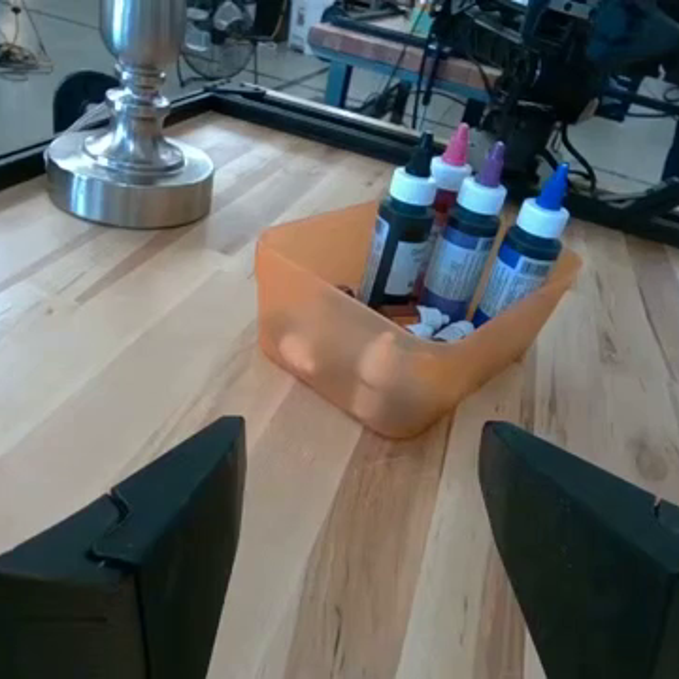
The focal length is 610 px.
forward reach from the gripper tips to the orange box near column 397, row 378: 183 millimeters
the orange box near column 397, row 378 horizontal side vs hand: Right
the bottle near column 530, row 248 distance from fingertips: 298 millimeters
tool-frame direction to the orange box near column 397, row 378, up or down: Down
